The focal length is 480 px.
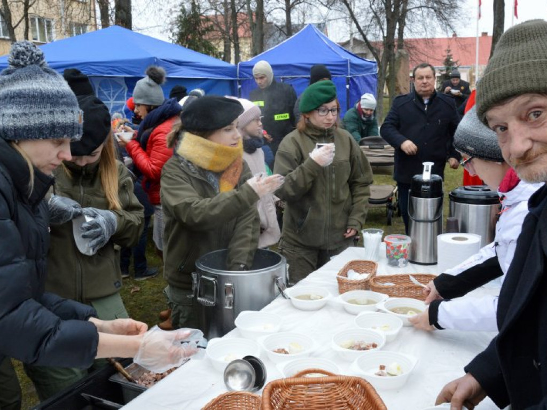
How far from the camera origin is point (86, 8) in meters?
13.8

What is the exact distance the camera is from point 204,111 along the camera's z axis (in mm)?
2559

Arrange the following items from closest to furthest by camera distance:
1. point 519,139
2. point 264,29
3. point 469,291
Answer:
point 519,139 → point 469,291 → point 264,29

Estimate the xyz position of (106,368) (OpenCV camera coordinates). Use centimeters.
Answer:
(-64, 62, 183)

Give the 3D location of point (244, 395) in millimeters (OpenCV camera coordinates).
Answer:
(-84, 550, 1388)

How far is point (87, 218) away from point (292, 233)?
1.59m

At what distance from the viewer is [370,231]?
290cm

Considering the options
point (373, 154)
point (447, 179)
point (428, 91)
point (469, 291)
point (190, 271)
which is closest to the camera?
point (469, 291)

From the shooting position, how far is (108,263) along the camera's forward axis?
7.73 feet

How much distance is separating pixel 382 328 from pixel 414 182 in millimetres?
1159

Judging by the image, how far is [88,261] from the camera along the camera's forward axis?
2279 millimetres

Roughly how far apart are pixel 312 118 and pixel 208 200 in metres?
1.25

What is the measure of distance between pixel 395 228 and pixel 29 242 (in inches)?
230

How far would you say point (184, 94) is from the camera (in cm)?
601

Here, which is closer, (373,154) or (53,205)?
(53,205)

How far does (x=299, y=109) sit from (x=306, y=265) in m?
1.11

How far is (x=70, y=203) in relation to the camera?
7.19 ft

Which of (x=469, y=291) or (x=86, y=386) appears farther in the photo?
(x=469, y=291)

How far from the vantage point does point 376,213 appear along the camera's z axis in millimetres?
7723

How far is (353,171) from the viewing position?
3.43 meters

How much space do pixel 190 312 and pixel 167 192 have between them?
71 cm

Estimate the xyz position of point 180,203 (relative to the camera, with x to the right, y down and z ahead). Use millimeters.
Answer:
(-475, -10, 2449)

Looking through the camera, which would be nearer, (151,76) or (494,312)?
(494,312)
